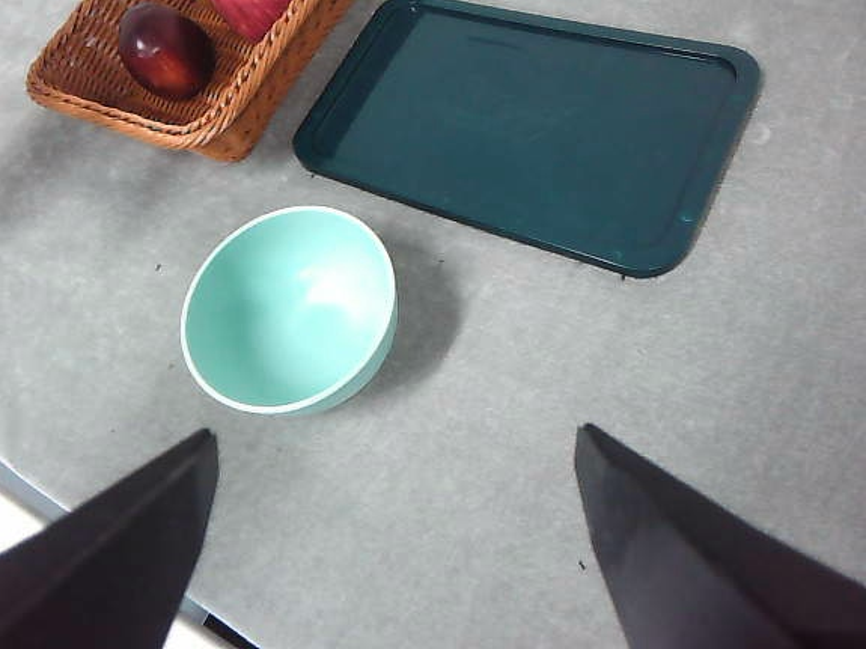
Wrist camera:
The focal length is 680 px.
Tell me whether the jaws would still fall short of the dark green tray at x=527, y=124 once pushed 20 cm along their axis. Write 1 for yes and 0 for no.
1

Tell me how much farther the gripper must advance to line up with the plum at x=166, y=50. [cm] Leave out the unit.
41

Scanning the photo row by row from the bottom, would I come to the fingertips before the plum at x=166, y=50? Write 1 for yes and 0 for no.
1

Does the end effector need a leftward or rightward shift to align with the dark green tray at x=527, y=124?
right

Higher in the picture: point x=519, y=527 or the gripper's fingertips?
the gripper's fingertips

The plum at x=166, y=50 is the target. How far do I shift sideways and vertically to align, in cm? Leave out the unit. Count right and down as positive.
(-16, -5)

